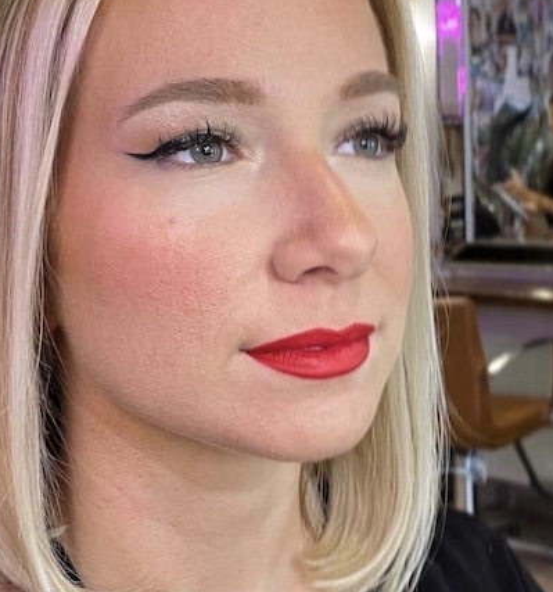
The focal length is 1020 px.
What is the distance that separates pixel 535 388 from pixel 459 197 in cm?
71

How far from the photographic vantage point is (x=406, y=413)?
3.14 ft

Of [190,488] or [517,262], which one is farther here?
[517,262]

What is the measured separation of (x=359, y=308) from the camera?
713 millimetres

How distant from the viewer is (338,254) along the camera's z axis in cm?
68

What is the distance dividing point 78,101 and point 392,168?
250 mm

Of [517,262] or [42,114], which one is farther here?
[517,262]

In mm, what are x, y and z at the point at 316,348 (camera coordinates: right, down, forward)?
(27, 36, 689)

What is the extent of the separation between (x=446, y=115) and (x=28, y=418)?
3.06 m

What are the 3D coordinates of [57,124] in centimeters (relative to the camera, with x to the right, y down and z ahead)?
(-15, -12, 70)

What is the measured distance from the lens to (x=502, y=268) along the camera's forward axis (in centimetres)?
348

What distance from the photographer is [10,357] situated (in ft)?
2.37

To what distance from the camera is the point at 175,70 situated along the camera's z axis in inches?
27.4

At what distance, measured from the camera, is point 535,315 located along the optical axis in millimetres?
3454

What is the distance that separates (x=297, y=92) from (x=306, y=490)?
399 mm

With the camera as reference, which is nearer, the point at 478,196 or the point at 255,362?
the point at 255,362

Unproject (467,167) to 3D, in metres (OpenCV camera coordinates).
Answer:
(0.66, -0.45, 3.57)

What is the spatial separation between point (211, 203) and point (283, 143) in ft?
0.22

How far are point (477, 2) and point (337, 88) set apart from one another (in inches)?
114

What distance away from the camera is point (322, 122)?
2.36 feet

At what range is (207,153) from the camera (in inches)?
27.5
